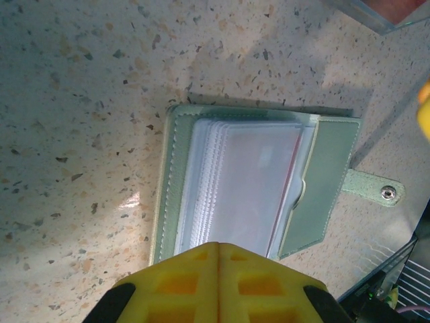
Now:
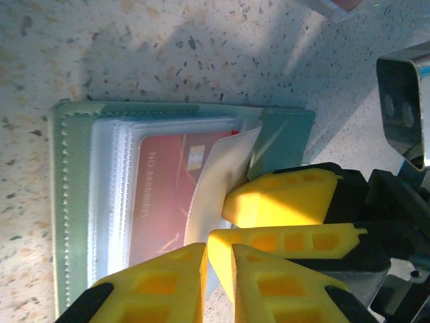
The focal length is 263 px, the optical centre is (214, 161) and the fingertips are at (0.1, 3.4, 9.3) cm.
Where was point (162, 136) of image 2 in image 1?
[243, 136]
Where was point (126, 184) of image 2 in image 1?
[213, 175]
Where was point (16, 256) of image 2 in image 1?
[122, 232]
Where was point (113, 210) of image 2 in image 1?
[200, 199]
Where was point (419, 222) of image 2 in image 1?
out of view
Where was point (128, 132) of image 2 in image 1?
[219, 130]
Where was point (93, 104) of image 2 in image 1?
[196, 107]
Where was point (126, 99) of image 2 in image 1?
[214, 101]
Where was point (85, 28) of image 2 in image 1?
[193, 43]
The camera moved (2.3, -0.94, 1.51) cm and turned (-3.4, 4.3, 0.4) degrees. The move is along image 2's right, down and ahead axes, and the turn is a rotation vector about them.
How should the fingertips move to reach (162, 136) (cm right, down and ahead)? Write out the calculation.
Match in image 1: (243, 136)
Lens distortion: small
With the camera's turn undone = (243, 136) rotated by (3.4, -4.3, -0.4) degrees = (223, 120)
Shift in x = 223 − 162 = 61 px
Pixels from centre = 223 − 214 = 9 px
Depth = (focal length × move right − pixels from centre × move ahead) / shift = (263 × 2.3 − 9 × 1.51) / 61 = (604.9 − 13.59) / 61 = 591.31 / 61 = 9.7 cm
Right of the camera = (x − centre x) × depth / focal length = (162 − 214) × 9.7 / 263 = -1.9 cm
Down from the camera = (y − centre y) × depth / focal length = (136 − 161) × 9.7 / 263 = -0.9 cm
From the fingertips = (right, down, depth) − fingertips = (-1.9, -0.9, 9.7) − (0.1, 3.4, 9.3) = (-2.0, -4.3, 0.4) cm
Between the fingers? no
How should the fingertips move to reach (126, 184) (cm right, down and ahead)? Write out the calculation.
Match in image 1: (213, 175)
Lens distortion: small
With the camera's turn undone = (213, 175) rotated by (3.4, -4.3, -0.4) degrees = (193, 159)
Shift in x = 193 − 126 = 67 px
Pixels from centre = 193 − 214 = -21 px
Depth = (focal length × move right − pixels from centre × move ahead) / shift = (263 × 2.3 − (-21) × 1.51) / 67 = (604.9 − (-31.71)) / 67 = 636.61 / 67 = 9.5 cm
Right of the camera = (x − centre x) × depth / focal length = (126 − 214) × 9.5 / 263 = -3.2 cm
Down from the camera = (y − centre y) × depth / focal length = (184 − 161) × 9.5 / 263 = 0.8 cm
From the fingertips = (right, down, depth) − fingertips = (-3.2, 0.8, 9.5) − (0.1, 3.4, 9.3) = (-3.3, -2.6, 0.2) cm
Between the fingers? no
